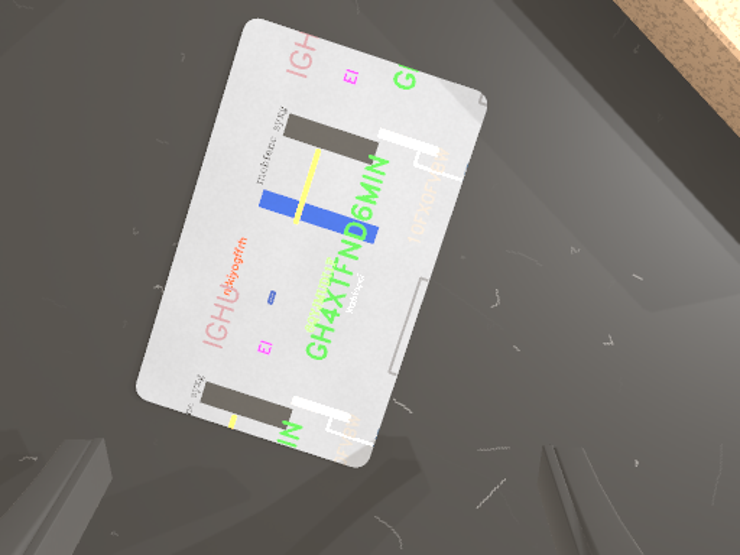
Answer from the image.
The distance separating the card at pixel 310,242 from the fingertips is 4.7 centimeters.
The straight-line distance between the gripper tips and pixel 671,509 is 8.3 centimeters.
In the tool frame, pixel 81,10 is offset from the fingertips by 5.4 centimeters to the left, 7.1 centimeters up and 5.7 centimeters forward.
Relative to the gripper, pixel 704,548 is on the right.
In the wrist camera image, the vertical offset of pixel 704,548 from the gripper's pointing line is 3.8 centimeters down.
